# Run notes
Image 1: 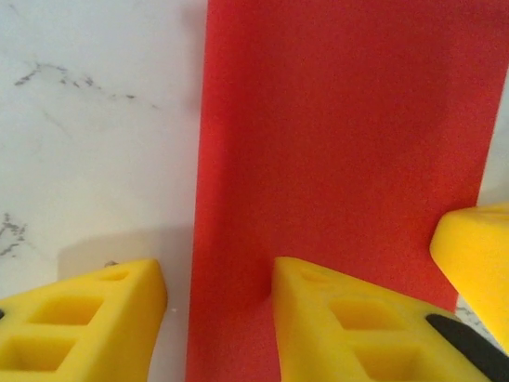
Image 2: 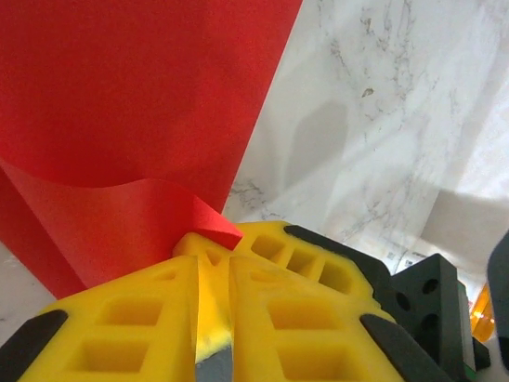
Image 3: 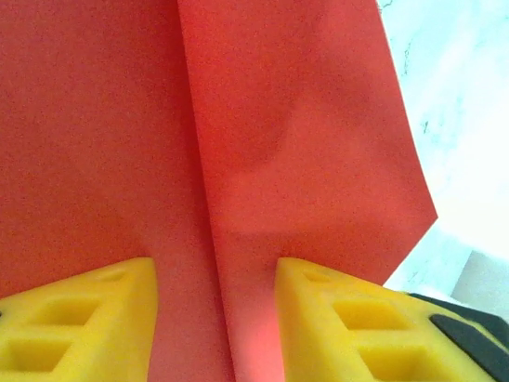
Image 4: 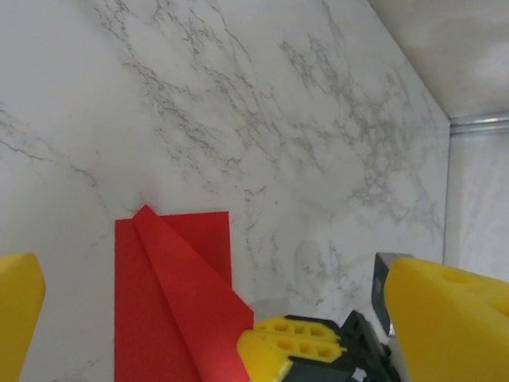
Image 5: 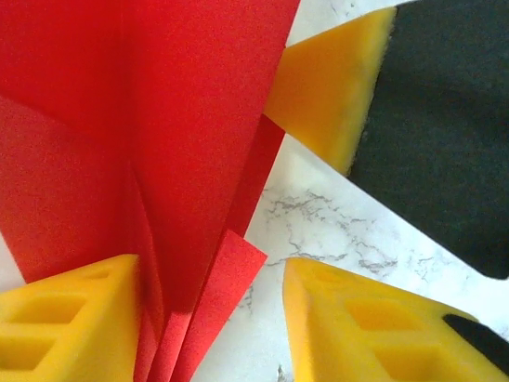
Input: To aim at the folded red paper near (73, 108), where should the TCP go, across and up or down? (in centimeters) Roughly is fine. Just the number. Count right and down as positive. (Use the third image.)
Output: -3, -5
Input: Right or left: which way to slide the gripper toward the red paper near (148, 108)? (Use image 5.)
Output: left
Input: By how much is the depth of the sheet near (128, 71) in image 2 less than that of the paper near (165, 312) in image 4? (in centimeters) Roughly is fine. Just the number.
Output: 15
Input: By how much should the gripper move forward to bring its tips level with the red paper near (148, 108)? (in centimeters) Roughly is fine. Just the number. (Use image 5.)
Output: 2
